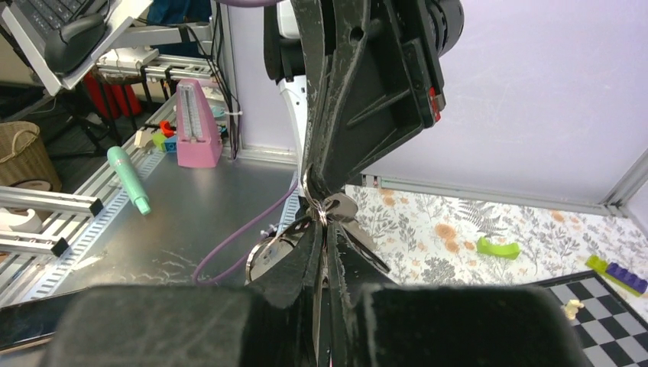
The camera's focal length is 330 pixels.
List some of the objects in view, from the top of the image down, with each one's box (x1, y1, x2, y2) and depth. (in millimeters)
1. black computer mouse: [44, 14, 107, 74]; 451 mm
2. pink metronome: [177, 79, 222, 168]; 780 mm
3. wicker basket: [0, 122, 62, 191]; 1584 mm
4. green plastic toy: [152, 132, 167, 151]; 860 mm
5. blue toy block: [164, 135, 177, 153]; 836 mm
6. mint green marker: [107, 146, 151, 216]; 755 mm
7. green plastic toy: [476, 237, 520, 260]; 671 mm
8. purple and green block: [586, 255, 648, 297]; 626 mm
9. black and white chessboard: [536, 271, 648, 367]; 540 mm
10. black smartphone: [0, 291, 81, 355]; 490 mm
11. cream chess piece: [563, 300, 585, 320]; 554 mm

